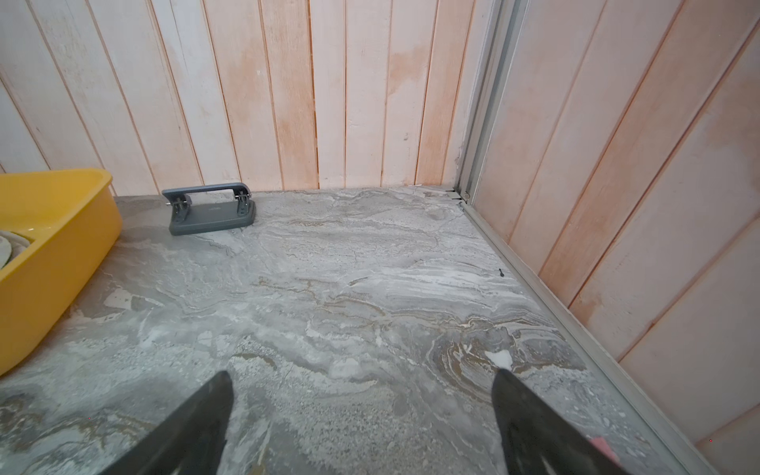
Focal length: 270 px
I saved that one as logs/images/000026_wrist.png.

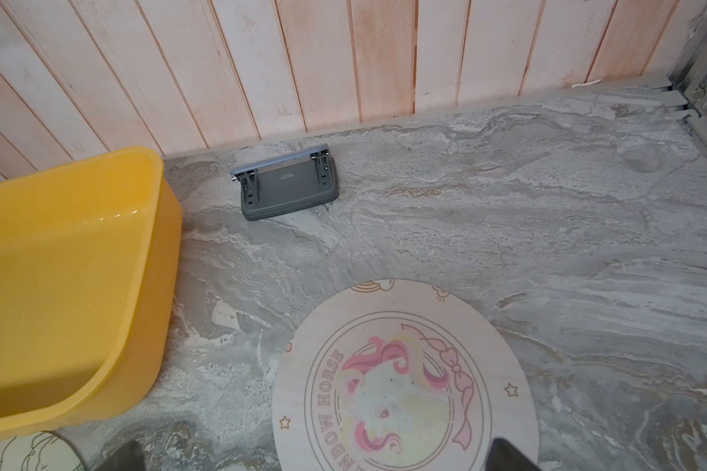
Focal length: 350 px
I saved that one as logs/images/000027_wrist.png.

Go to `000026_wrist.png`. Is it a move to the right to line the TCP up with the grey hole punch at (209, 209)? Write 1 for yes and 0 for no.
0
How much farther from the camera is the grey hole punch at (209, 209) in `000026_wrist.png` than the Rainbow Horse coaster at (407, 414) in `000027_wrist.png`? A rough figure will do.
13cm
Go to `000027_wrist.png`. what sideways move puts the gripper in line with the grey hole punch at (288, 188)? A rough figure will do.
4cm to the left
